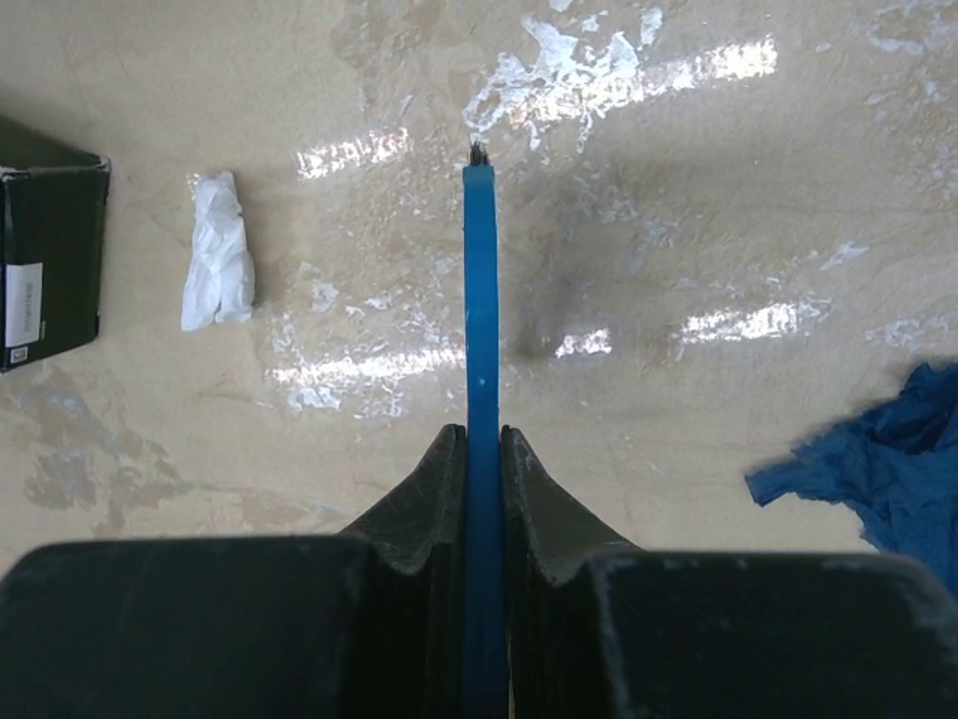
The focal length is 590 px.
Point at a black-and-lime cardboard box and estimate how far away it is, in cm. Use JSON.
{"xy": [54, 186], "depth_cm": 25.1}
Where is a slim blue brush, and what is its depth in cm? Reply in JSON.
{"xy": [481, 388], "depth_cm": 13.2}
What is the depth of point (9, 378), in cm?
34.2
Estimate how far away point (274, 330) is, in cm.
28.6
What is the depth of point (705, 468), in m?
0.258
